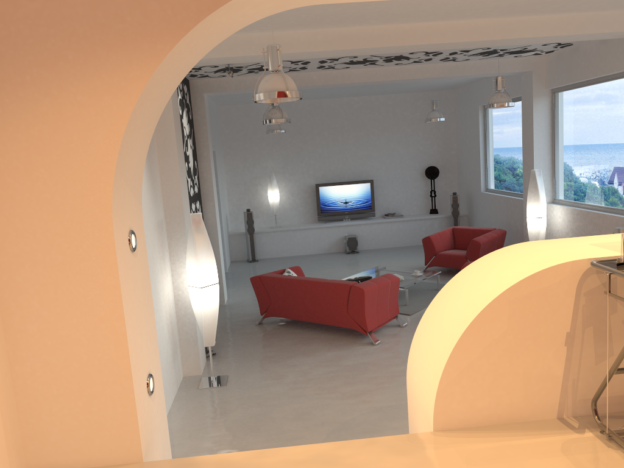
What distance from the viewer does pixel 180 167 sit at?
5.60 meters

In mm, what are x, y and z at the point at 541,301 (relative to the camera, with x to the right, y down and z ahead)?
(1019, 302, 2400)

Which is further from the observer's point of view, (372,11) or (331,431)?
(372,11)

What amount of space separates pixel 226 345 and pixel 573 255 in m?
5.01

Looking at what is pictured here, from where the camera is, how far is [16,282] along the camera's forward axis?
2232mm

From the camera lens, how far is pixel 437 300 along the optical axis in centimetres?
283

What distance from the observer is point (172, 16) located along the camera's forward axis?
83.7 inches

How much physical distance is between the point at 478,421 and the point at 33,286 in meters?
2.03

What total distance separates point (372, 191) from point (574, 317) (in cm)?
1030

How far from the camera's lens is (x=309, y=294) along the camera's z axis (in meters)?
6.73

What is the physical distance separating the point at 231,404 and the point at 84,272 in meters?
3.22

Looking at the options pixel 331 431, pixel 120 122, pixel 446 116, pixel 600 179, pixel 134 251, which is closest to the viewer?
pixel 120 122

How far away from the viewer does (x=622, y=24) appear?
5638 millimetres

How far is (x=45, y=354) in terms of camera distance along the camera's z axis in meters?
2.28

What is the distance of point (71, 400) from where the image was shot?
232 cm

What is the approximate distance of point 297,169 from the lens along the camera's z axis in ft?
41.6

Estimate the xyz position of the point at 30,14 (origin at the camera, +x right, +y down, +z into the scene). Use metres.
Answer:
(-1.09, -0.85, 2.09)

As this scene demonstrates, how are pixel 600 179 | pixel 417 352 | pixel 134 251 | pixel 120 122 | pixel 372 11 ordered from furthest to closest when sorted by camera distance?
pixel 600 179 → pixel 372 11 → pixel 417 352 → pixel 134 251 → pixel 120 122

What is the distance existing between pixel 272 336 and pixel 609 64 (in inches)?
217

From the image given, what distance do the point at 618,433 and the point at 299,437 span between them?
270cm

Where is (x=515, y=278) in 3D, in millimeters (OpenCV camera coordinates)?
(913, 199, 2428)

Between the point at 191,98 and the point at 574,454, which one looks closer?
the point at 574,454

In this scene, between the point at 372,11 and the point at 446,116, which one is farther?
the point at 446,116
